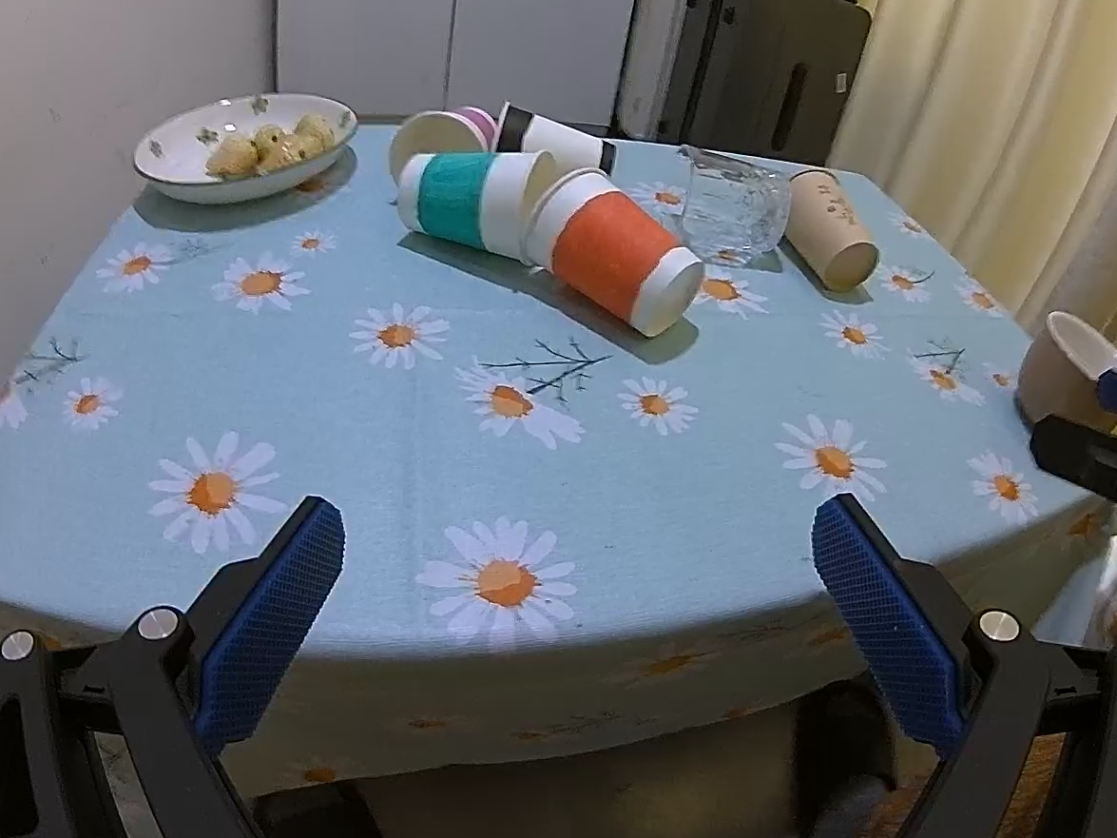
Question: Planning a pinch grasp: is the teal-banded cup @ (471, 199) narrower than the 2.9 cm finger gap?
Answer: no

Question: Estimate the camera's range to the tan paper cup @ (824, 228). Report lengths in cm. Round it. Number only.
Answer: 42

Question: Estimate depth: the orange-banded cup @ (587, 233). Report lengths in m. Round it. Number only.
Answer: 0.33

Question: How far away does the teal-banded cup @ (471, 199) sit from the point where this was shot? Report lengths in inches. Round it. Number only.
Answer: 14

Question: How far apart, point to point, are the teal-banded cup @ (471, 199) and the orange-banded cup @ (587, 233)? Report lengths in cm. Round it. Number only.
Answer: 8

